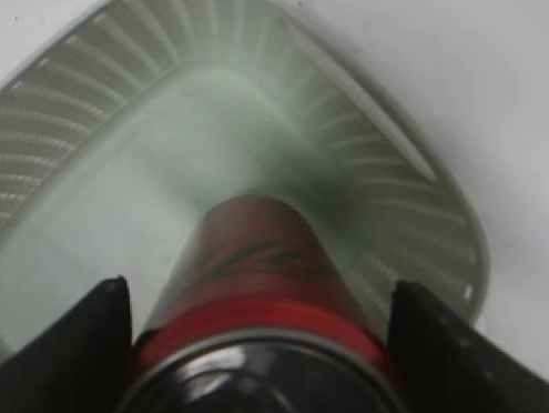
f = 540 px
[request] As seen in the photo, which lies farther from the camera: point [101, 110] or point [454, 359]?
[reply] Point [101, 110].
[request] Tell me if point [525, 77] is beyond 12 cm from the camera.
[reply] Yes.
[request] How much distance separates the camera from point [113, 362], in cm?
[reply] 10.4 cm.
